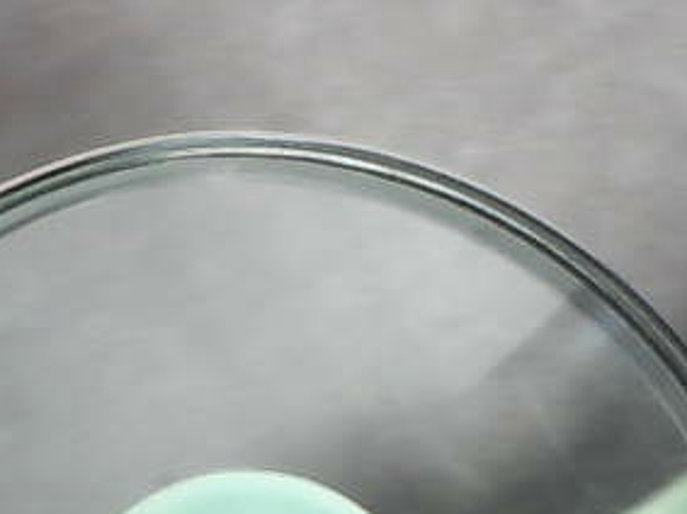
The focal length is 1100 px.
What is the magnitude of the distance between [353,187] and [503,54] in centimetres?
24.8

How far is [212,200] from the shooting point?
38.1 cm

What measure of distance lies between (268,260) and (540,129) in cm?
10.8

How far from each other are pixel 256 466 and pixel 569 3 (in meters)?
0.205

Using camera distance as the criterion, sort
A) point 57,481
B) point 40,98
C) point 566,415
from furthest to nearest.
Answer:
point 40,98
point 566,415
point 57,481

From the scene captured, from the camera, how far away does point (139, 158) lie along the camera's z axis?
0.541 feet

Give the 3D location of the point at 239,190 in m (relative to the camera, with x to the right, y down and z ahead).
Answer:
(-0.036, -0.023, 0.383)

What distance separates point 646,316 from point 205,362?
0.221 meters

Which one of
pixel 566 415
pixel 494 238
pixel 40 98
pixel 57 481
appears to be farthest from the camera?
pixel 40 98

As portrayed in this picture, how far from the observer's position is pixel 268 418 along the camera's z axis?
357 millimetres

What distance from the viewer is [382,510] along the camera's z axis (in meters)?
0.350

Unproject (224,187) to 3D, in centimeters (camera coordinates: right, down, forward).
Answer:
(-4.1, -2.4, 38.3)

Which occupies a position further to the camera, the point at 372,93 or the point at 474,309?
the point at 372,93

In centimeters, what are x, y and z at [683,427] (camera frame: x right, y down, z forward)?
(4.8, 2.4, 15.9)

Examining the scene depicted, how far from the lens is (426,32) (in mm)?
413

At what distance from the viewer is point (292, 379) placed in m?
0.362

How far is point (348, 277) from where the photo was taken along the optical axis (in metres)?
0.377

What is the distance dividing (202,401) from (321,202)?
82 millimetres

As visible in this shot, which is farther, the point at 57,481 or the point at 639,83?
the point at 639,83

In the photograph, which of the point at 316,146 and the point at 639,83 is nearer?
the point at 316,146

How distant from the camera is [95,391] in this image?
0.355 metres

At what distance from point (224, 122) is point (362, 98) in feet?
0.164

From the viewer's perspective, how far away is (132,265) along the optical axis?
372mm
